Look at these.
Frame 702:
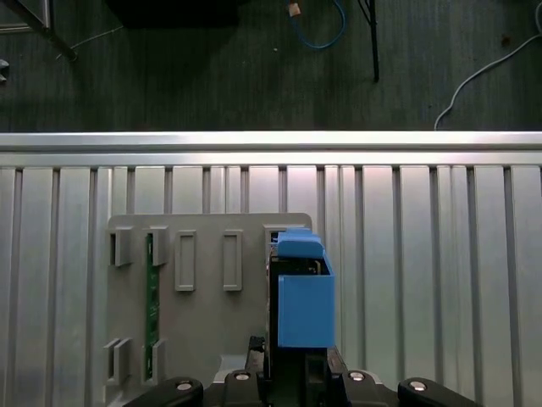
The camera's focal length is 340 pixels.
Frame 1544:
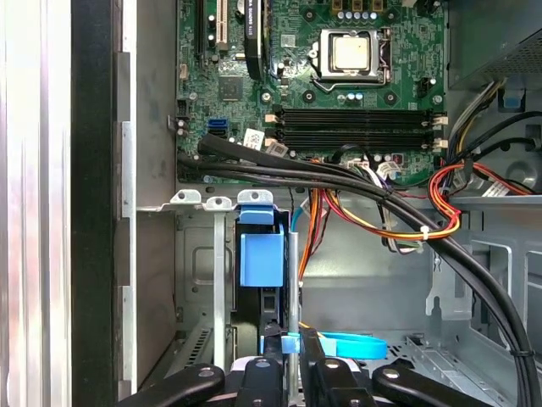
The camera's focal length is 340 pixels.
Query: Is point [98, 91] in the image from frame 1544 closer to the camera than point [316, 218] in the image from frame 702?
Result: Yes.
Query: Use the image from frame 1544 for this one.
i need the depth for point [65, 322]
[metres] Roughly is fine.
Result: 0.32 meters.
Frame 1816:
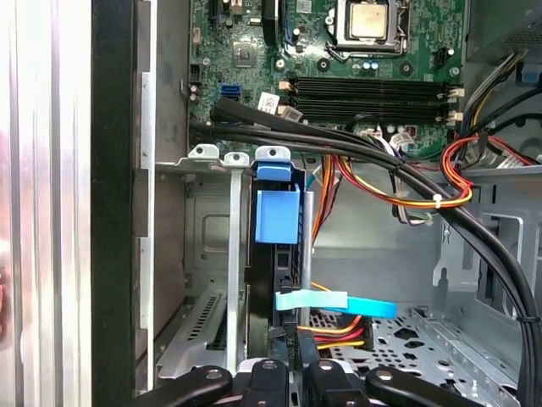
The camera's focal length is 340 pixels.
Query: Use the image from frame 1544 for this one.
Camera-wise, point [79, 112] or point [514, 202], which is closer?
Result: Point [79, 112].
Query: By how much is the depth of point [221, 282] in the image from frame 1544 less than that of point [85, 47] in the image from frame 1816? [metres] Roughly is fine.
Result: 0.15 meters.
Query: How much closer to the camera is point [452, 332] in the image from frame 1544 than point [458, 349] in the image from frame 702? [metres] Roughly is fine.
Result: 0.05 meters.
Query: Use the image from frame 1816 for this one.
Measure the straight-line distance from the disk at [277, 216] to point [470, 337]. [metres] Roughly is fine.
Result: 0.22 meters.
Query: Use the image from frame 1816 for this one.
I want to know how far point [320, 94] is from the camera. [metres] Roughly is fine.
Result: 0.29 meters.
